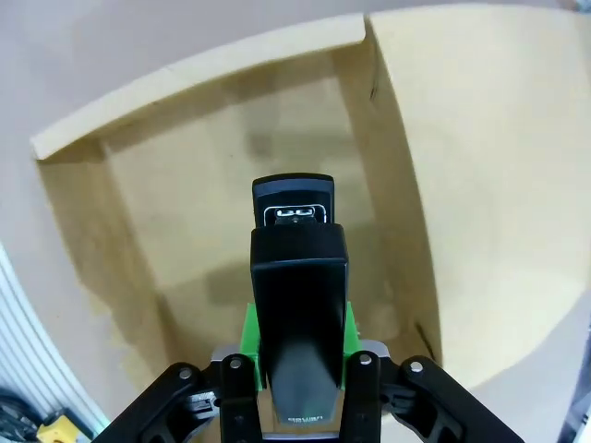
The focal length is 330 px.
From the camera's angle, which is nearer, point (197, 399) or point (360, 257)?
point (197, 399)

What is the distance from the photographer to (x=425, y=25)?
13.5 centimetres

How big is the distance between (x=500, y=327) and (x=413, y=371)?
0.126 m

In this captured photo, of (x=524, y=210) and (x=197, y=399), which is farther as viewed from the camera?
(x=524, y=210)

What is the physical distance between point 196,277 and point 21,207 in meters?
0.167

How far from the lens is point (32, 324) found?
1.225ft

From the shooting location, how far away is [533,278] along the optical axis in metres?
0.182

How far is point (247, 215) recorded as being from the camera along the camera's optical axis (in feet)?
0.773

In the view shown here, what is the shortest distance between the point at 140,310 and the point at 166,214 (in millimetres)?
71

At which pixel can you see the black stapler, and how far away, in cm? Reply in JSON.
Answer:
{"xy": [297, 317], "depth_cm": 10.2}

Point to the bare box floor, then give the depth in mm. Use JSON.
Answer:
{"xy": [212, 212], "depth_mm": 233}

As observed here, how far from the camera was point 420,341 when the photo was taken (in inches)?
8.81

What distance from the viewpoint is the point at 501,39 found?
0.140m

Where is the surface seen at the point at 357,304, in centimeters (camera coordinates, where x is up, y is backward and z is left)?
(-6.1, -26.1, -4.9)

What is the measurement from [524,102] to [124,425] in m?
0.234

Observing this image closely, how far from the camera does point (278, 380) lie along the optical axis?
118mm

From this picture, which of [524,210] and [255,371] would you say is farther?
[524,210]

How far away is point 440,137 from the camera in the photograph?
0.150 meters

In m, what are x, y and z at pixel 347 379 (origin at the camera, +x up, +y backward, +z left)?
(-0.050, -0.102, -0.017)
